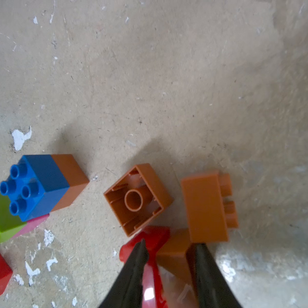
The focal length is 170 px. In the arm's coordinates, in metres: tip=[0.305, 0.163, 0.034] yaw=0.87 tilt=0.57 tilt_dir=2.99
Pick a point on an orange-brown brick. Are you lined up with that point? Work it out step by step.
Orange-brown brick: at (174, 253)
Where the gripper would land: (170, 252)
Error right in the picture: about 0.002 m
Error up in the picture: about 0.001 m
Picture right, in the arm's axes = (cos(yaw), sin(yaw)) = (cos(0.87), sin(0.87)) = (0.645, 0.764)
Picture up, in the arm's axes = (-sin(yaw), cos(yaw)) = (-0.764, 0.645)
Move = error right * picture right + error up * picture up = 0.002 * (0.645, 0.764) + 0.001 * (-0.764, 0.645) = (0.001, 0.002) m
New position = tip + move = (0.305, 0.163) + (0.001, 0.002) = (0.306, 0.165) m
Distance to move = sqrt(0.001^2 + 0.002^2) = 0.002 m
Lined up (within 0.02 m)? 0.002 < 0.02, so yes
